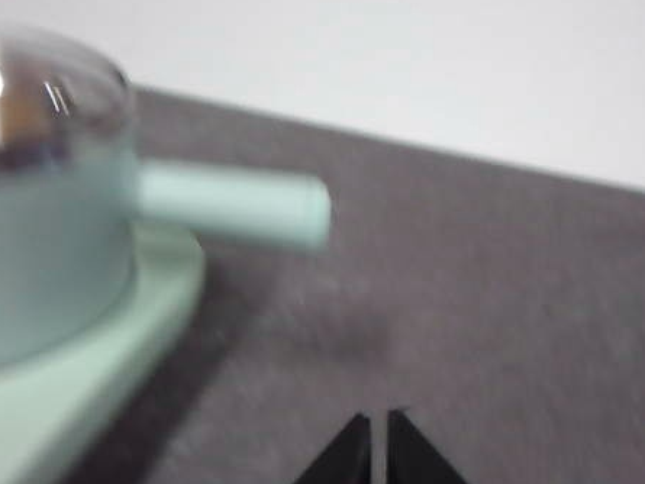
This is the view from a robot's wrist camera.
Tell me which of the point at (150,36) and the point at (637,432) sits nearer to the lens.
The point at (637,432)
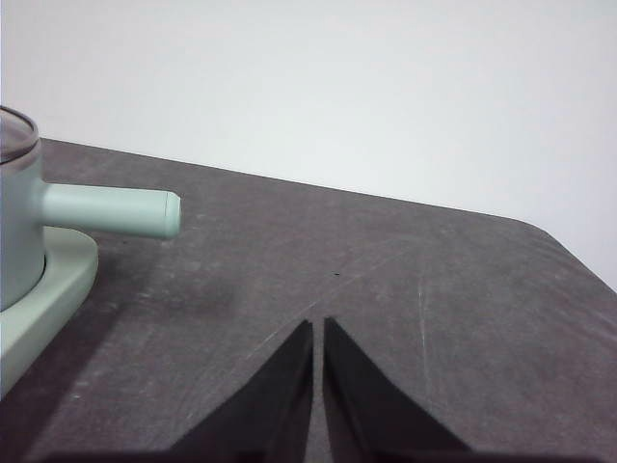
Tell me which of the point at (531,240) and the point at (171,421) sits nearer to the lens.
The point at (171,421)
